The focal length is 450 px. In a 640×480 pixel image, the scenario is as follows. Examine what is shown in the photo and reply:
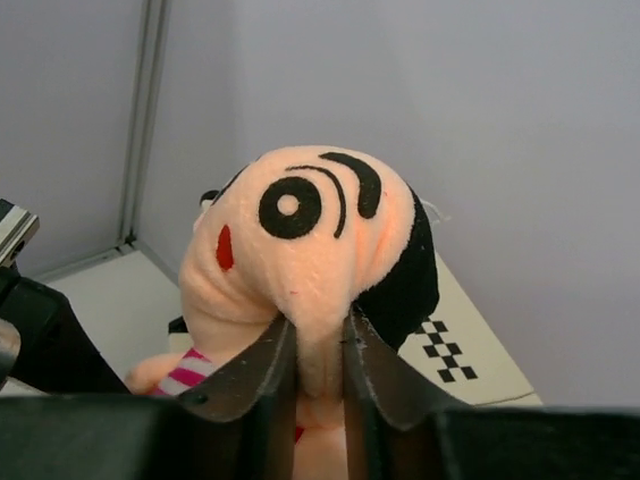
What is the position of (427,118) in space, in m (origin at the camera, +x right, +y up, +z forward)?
(0.127, 0.143, 0.526)

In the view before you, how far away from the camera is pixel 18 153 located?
27.22 inches

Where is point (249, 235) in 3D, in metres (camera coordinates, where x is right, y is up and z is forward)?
(-0.021, 0.001, 0.136)

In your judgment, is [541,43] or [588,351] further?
[588,351]

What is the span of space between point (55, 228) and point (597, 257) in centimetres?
86.8

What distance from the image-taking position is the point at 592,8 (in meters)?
0.401

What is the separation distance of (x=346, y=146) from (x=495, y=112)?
0.648 feet

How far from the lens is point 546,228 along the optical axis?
1.586 feet

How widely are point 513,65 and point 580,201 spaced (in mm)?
158

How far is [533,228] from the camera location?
49.1 cm

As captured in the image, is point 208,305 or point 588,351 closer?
point 208,305

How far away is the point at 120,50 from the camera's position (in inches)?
28.12

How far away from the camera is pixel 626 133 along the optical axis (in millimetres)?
414

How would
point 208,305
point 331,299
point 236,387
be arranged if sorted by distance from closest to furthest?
point 236,387 < point 331,299 < point 208,305

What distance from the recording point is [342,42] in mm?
559

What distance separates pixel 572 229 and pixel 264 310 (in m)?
0.435

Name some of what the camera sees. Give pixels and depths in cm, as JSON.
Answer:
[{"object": "checkered strip", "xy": [447, 351], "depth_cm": 36.7}]

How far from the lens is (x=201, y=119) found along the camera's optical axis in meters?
0.747
